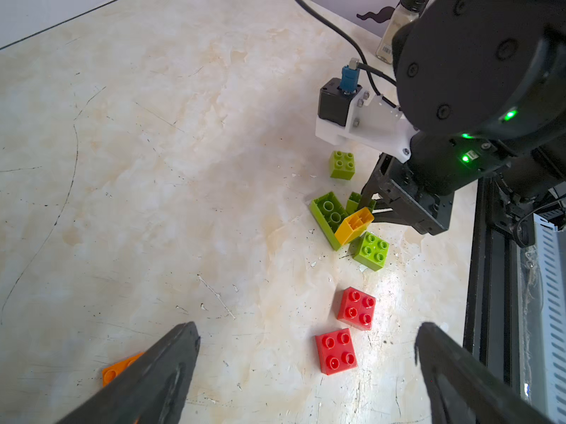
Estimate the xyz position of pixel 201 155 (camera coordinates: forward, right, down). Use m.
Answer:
(0.324, -0.107, -0.071)

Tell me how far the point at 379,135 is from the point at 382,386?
230 mm

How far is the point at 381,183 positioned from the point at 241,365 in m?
0.201

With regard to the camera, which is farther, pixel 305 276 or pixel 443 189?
pixel 305 276

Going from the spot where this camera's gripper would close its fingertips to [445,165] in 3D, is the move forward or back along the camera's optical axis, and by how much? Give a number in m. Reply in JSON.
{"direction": "forward", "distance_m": 0.074}

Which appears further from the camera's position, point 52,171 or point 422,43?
point 52,171

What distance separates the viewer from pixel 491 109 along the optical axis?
0.282 feet

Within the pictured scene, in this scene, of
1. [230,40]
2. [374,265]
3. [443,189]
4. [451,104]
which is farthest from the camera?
[230,40]

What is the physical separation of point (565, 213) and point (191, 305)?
588mm

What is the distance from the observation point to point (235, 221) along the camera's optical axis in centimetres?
29.1

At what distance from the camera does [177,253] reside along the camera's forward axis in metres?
0.268

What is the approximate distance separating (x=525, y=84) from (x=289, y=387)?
262 mm

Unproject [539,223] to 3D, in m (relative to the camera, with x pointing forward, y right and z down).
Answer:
(0.348, 0.413, 0.018)

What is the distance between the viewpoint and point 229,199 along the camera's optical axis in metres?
0.302

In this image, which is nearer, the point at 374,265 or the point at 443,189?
the point at 443,189

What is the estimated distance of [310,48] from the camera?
465 mm

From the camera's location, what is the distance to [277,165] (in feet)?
1.094

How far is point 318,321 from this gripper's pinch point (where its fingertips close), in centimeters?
17.3

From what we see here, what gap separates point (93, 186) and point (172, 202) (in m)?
0.086

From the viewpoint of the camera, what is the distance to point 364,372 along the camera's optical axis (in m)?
0.240

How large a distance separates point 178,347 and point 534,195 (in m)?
0.496

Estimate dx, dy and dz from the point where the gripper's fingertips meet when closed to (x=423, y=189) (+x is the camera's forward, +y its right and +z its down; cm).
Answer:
(9.1, 10.9, -6.4)

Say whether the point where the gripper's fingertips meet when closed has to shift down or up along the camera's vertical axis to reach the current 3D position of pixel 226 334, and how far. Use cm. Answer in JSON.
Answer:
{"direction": "down", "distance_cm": 6.4}

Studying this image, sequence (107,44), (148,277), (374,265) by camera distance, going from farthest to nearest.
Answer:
(107,44)
(374,265)
(148,277)

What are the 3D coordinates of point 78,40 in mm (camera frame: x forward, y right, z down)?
(383, -314, -248)

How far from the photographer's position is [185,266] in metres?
0.263

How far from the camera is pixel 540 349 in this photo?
0.267 meters
